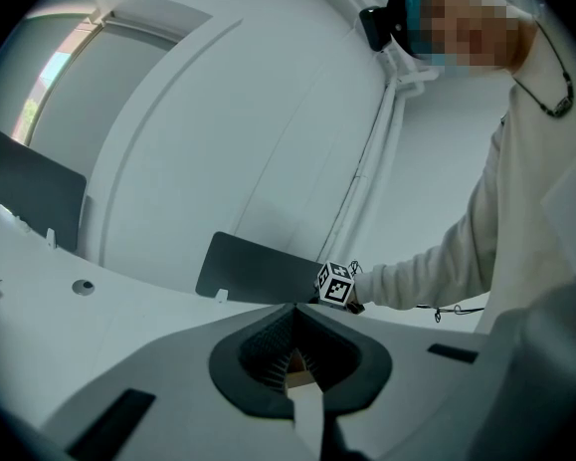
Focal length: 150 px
**What's the camera's distance to the surface at x=408, y=274?**
285 millimetres

**what is distance of the surface at x=412, y=219 to the camera**
865 millimetres

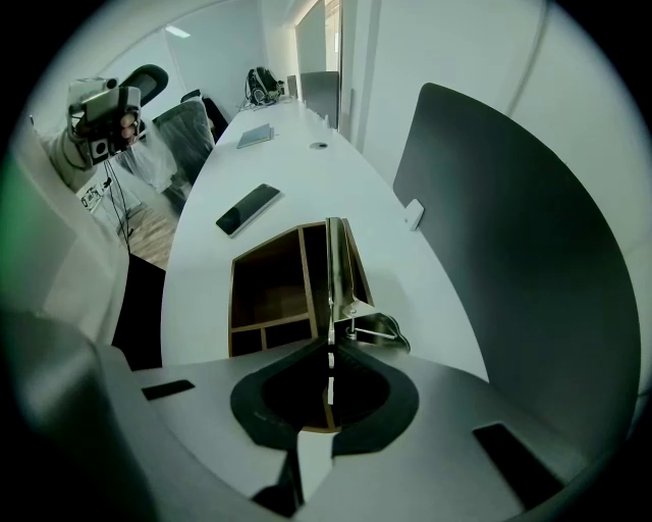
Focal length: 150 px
**What's the camera's distance to the surface at x=361, y=156?**
449 millimetres

**what is distance of the surface at x=228, y=266 to the camera**
278 millimetres

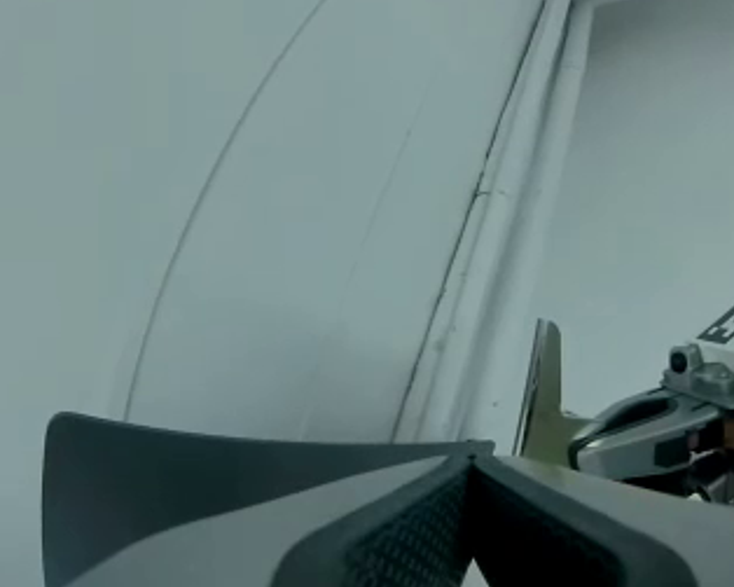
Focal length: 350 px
**What's the camera's distance to the surface at x=557, y=167?**
914 millimetres

**what is distance of the surface at x=269, y=459 to the camera**
428 millimetres

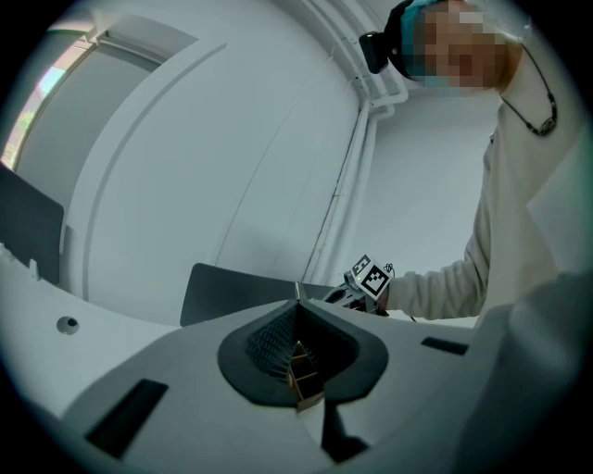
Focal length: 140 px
**What's the camera's distance to the surface at x=346, y=230?**
958 millimetres

**what is distance of the surface at x=227, y=292 to the camera**
416 millimetres

